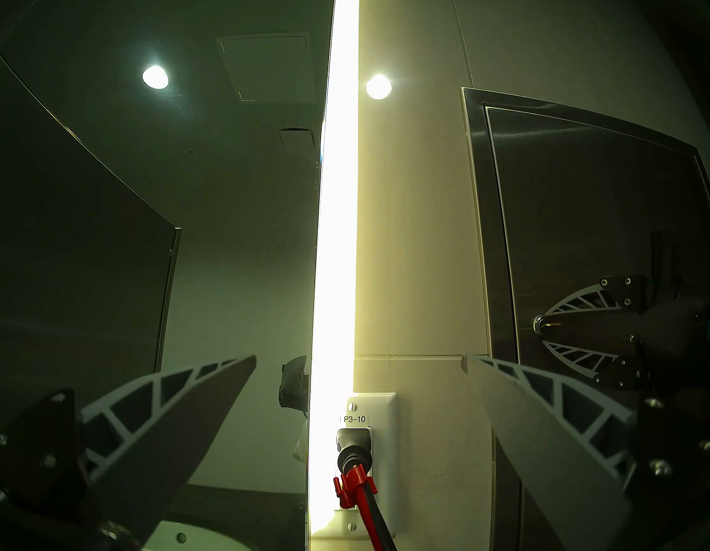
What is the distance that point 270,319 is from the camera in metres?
1.43

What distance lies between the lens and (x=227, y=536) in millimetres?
533

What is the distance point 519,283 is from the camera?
28.7 centimetres

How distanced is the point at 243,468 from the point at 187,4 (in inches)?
96.38

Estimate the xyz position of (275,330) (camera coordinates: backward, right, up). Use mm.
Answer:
(-1414, -364, -254)

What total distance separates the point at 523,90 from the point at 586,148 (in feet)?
0.35

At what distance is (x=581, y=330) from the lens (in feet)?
0.91

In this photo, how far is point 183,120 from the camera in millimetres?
1709

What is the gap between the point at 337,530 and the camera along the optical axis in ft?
0.74

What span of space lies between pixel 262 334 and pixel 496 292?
4.180 ft

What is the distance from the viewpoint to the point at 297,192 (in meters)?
1.63

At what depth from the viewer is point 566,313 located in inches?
10.69

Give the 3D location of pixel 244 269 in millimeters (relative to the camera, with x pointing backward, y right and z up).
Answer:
(-1482, -528, 26)

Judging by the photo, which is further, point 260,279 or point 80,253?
point 260,279

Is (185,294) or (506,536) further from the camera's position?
(185,294)

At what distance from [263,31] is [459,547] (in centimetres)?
205.0

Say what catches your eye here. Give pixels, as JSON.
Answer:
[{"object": "outlet", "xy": [370, 467]}]

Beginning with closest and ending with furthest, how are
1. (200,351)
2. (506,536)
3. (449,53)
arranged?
(506,536), (449,53), (200,351)
